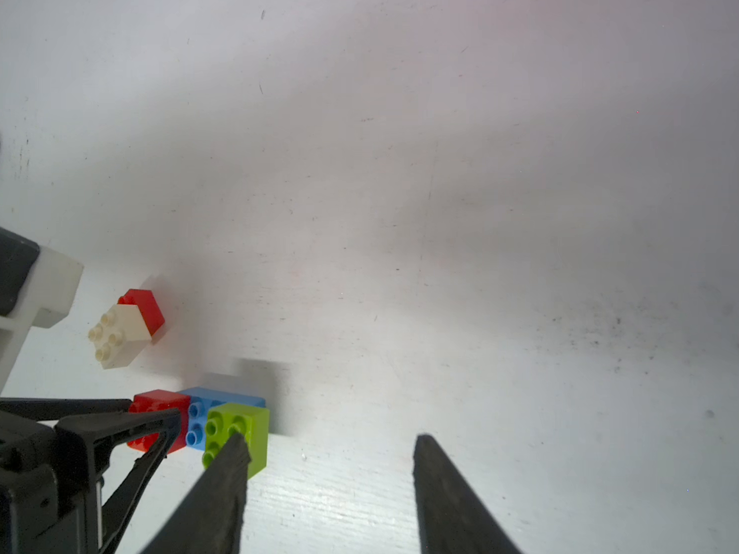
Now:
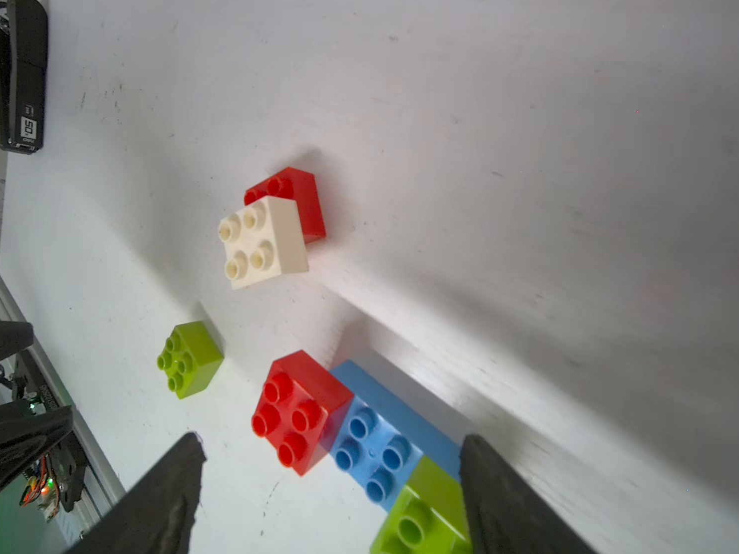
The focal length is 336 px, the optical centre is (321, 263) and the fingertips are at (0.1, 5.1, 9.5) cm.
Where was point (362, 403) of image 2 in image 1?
[195, 397]
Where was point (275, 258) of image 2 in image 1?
[119, 343]
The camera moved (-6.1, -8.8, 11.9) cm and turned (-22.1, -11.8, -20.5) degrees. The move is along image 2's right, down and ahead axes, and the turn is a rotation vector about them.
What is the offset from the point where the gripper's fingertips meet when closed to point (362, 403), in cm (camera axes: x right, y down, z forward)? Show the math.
Same point in image 1: (195, 397)
Lens distortion: small
Without the rotation = (195, 397) rotated by (22.1, 11.8, 20.5) degrees = (260, 225)
Disparity in y = 225 - 403 = -178 px
Pixels from centre = 225 - 263 = -38 px
Depth = (focal length * move down - pixels from centre * move ahead) / disparity = (336 * (-8.8) - (-38) * 11.9) / (-178) = (-2956.8 - (-452.2)) / (-178) = -2504.6 / (-178) = 14.1 cm
Right of the camera ~ 1.7 cm
Down from the camera ~ 5.5 cm
From the fingertips = (right, down, depth) - fingertips = (1.7, 5.5, 14.1) - (0.1, 5.1, 9.5) = (1.6, 0.4, 4.6) cm
If I closed now, would that point be between the fingertips? no
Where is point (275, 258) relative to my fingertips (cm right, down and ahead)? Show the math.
Same point in image 1: (119, 343)
Lens distortion: small, but non-square pixels can throw off triangulation
Estimated depth ~ 13.6 cm
Right of the camera = (x - centre x) * depth / focal length = (275 - 321) * 13.6 / 336 = -1.9 cm
Down from the camera = (y - centre y) * depth / focal length = (258 - 263) * 13.6 / 336 = -0.2 cm
From the fingertips = (right, down, depth) - fingertips = (-1.9, -0.2, 13.6) - (0.1, 5.1, 9.5) = (-2.0, -5.3, 4.1) cm
If I closed now, would that point be between the fingertips? no
